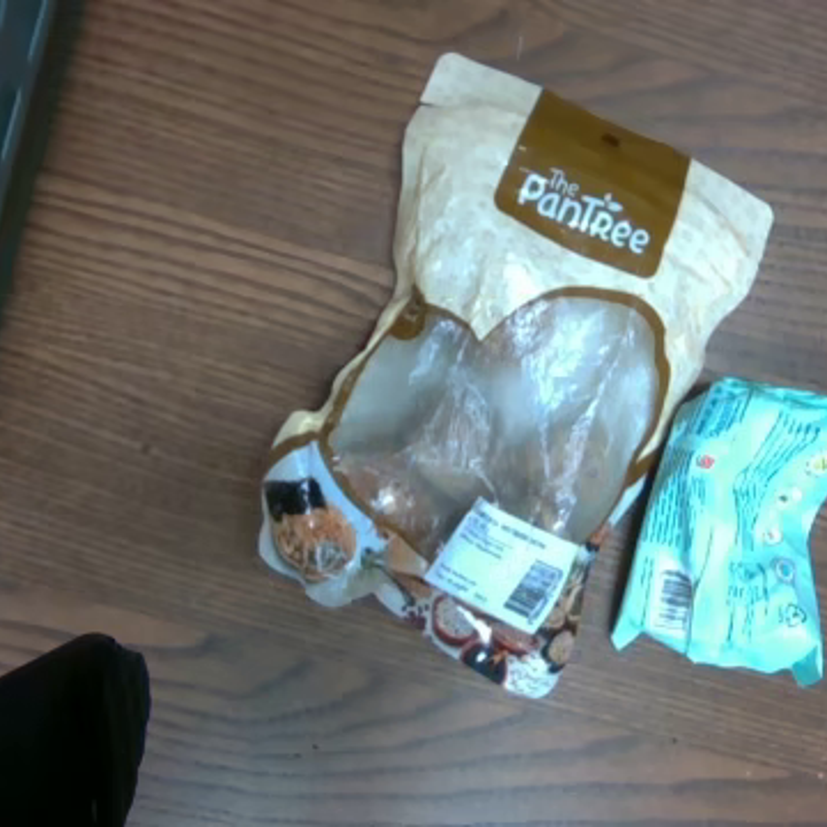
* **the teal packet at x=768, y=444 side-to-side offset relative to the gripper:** 4 inches right
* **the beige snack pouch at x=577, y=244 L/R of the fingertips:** right
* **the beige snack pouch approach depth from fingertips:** 8 inches
